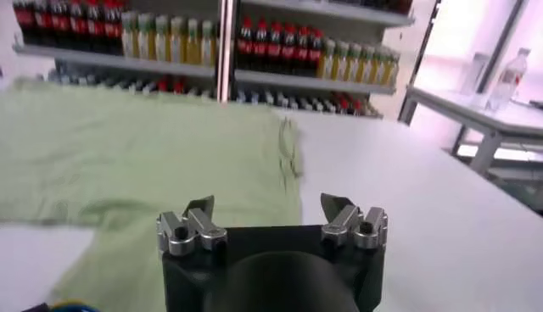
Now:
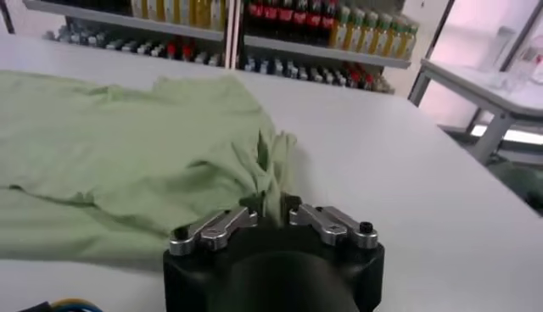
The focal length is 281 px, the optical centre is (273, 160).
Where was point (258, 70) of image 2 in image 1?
[250, 102]
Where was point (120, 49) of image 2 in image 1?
[111, 87]
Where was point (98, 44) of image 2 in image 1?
[89, 84]
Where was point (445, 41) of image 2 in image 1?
[426, 68]
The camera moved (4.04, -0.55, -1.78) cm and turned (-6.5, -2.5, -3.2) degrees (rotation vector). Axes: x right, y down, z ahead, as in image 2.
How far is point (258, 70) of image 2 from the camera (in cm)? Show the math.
Same point in image 1: (250, 102)
Lens distortion: small
Without the rotation = (250, 102) rotated by (6.5, 2.5, 3.2) degrees = (266, 67)
Shift in x = 266 - 258 = 8 px, too small to triangulate
Depth ≈ 152.5 cm
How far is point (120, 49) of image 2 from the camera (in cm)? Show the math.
Same point in image 1: (111, 87)
Lens distortion: small
Without the rotation = (111, 87) rotated by (6.5, 2.5, 3.2) degrees = (126, 45)
Shift in x = 126 - 120 = 6 px, too small to triangulate
Depth ≈ 145.1 cm
